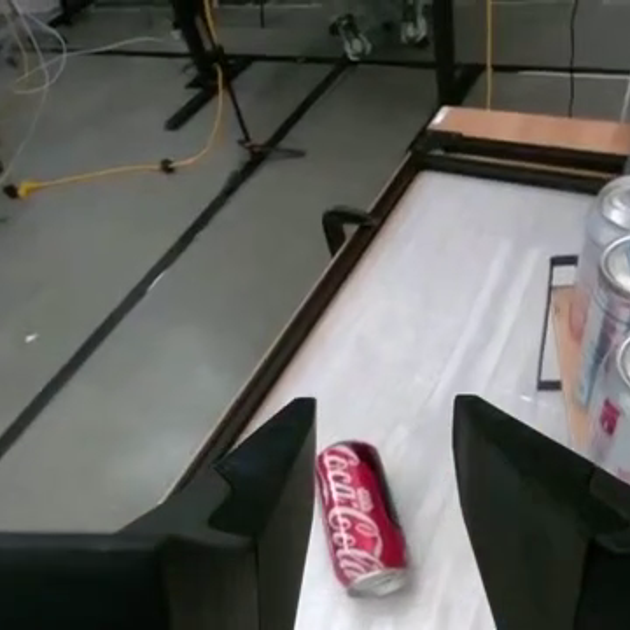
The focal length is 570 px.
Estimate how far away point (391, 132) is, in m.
2.45
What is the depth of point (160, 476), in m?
1.59
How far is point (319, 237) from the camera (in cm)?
211.5
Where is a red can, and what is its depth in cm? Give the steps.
Location: (361, 518)
Endpoints: (344, 441), (378, 596)
Apparent size = sqrt((378 - 344)^2 + (596 - 441)^2) = 159 px
Actual size ≈ 13.0 cm
Distance = focal length * actual size / apparent size = 570 * 13.0 / 159 = 46.6 cm
